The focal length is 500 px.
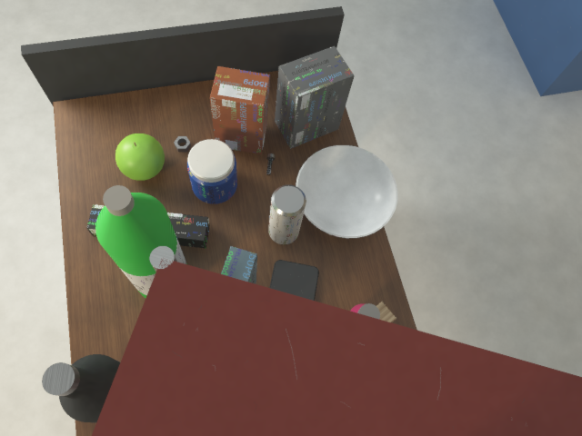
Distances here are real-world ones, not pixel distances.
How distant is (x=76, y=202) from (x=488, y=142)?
4.932 ft

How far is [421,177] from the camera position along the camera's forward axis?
1786 mm

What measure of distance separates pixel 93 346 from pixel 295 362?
0.64 meters

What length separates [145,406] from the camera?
9.08 inches

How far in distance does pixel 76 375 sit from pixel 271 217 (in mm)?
386

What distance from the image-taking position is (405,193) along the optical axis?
5.766 feet

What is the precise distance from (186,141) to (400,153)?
3.521ft

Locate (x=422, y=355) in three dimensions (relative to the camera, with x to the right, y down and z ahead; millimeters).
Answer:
(65, 68, 249)

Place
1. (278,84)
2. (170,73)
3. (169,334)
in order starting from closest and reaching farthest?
(169,334), (278,84), (170,73)

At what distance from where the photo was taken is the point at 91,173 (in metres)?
0.90

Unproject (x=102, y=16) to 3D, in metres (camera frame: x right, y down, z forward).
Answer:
(-0.730, -0.780, 1.954)

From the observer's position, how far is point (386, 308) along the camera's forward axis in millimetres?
808

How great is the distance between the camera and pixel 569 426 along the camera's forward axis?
0.792 feet

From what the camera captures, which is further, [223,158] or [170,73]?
[170,73]

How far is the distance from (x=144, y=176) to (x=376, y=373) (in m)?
0.70

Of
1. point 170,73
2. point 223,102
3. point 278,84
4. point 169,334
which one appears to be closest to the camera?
point 169,334

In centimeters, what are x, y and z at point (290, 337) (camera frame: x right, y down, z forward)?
(0.0, 5.9, 24.8)

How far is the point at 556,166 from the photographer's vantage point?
184.6 centimetres

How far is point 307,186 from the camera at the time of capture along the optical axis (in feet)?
2.94

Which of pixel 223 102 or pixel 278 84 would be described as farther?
pixel 278 84

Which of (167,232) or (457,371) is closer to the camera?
(457,371)

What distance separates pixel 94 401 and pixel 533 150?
1.78 m

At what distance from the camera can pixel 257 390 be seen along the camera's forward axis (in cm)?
23.7
